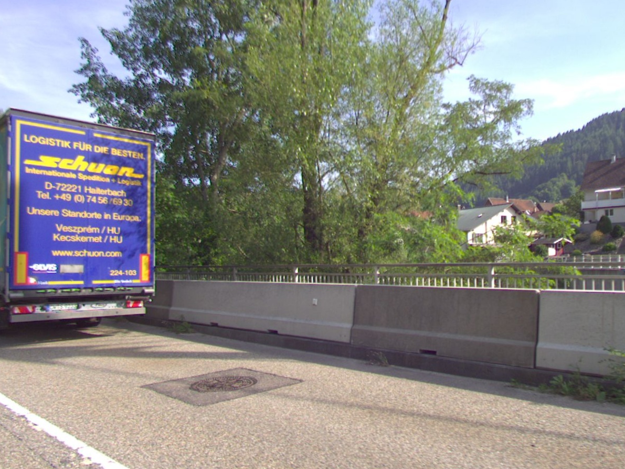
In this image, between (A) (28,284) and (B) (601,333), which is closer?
(B) (601,333)

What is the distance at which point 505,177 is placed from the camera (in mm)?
15459

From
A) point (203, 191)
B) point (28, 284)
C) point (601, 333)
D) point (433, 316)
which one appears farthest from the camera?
point (203, 191)

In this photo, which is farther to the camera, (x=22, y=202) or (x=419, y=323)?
(x=22, y=202)

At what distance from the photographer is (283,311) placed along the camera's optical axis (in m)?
9.44

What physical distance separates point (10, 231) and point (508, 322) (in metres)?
8.03

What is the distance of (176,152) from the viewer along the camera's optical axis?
1064 centimetres

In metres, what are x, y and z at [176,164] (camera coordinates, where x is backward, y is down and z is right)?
(-10.63, -1.30, -2.58)

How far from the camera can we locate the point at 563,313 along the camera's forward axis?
5.68m

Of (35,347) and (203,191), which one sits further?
(203,191)

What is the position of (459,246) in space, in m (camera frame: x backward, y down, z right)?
(-9.21, 0.21, 2.67)

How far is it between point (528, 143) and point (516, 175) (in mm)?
944

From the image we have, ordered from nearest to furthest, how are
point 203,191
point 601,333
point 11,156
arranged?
point 601,333
point 11,156
point 203,191

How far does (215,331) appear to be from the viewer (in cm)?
1089

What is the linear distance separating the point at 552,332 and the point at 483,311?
923 millimetres

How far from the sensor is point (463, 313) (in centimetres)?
664

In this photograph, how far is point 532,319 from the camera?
5.90m

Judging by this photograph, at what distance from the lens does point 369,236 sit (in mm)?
11797

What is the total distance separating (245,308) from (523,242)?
550 centimetres

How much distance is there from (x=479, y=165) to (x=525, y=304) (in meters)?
9.75

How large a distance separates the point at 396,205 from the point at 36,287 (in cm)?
847

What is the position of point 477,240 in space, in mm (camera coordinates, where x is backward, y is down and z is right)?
(-9958, 108, 3245)

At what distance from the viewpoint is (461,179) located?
1411 centimetres
